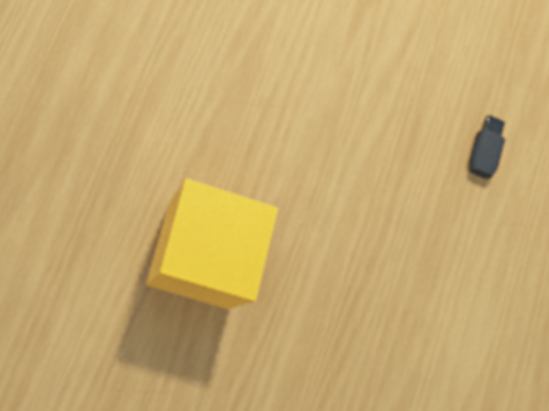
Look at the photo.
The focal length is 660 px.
In this photo, of the block located at [212, 246] and the plug located at [488, 149], the one closer to the camera is the block.
From the viewpoint of this photo, pixel [200, 117] is 38 cm away.
Of pixel [136, 14] and pixel [458, 55], the more distant from the viewpoint is pixel [458, 55].
Depth-wise, of pixel [541, 67] and pixel [136, 29], the nearer is pixel [136, 29].
From the viewpoint of this photo, pixel [403, 219] is 41 cm away.
The range from the camera to pixel [406, 83] is 43 cm.
Pixel [406, 83] lies at a distance from the plug located at [488, 149] of about 6 cm.
